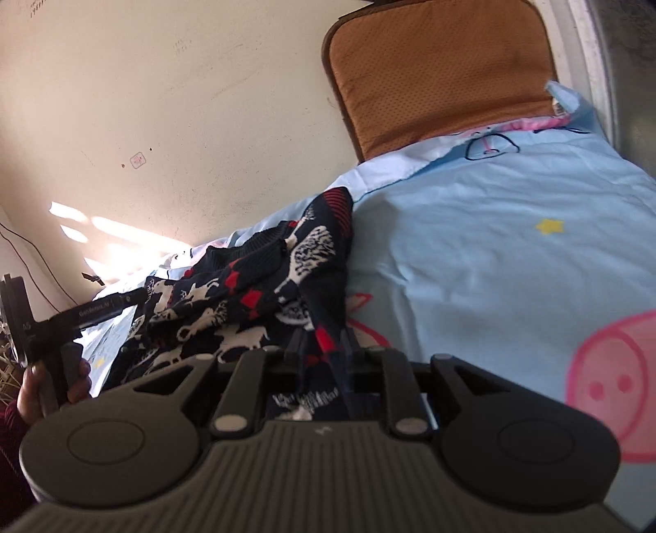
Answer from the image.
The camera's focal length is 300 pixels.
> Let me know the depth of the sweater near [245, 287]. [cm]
29.3 cm
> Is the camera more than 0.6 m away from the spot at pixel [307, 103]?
no
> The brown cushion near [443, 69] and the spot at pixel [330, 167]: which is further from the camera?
the spot at pixel [330, 167]
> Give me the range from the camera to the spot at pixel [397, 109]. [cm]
39.0 cm
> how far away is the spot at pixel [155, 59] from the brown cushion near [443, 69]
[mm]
449 mm
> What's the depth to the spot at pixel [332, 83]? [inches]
14.9 in
